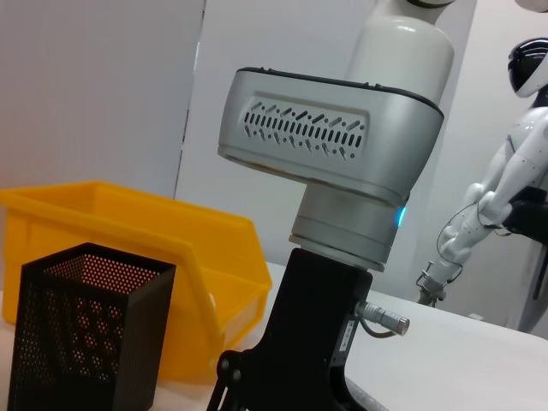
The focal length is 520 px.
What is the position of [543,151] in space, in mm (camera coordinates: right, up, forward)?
(947, 192, 1813)

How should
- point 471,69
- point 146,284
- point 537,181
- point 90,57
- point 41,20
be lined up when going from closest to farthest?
point 146,284, point 41,20, point 90,57, point 537,181, point 471,69

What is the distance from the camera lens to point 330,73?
2.635ft

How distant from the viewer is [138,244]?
1.328 ft

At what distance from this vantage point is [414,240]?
2.650 feet

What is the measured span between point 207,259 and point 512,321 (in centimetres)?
181.4

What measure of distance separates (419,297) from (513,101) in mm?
966

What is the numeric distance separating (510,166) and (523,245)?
30.41 inches

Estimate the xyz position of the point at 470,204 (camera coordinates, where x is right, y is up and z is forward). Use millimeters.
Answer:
(771, 13, 2001)

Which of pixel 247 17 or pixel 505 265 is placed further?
pixel 505 265

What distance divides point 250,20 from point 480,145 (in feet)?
5.95

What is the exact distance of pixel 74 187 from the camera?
525 millimetres

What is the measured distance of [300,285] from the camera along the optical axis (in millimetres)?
250

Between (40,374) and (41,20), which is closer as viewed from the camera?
(40,374)

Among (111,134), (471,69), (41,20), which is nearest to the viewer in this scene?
(41,20)

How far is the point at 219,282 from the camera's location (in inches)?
20.73

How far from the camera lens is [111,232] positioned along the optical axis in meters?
0.41

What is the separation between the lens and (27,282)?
0.32 meters

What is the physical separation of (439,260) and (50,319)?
1815 millimetres

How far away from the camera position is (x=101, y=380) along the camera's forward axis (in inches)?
12.41

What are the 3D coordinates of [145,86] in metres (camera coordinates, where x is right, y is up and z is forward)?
(-0.165, 0.165, 0.711)

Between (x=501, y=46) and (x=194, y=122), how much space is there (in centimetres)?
190.3

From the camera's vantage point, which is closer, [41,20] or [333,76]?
[41,20]
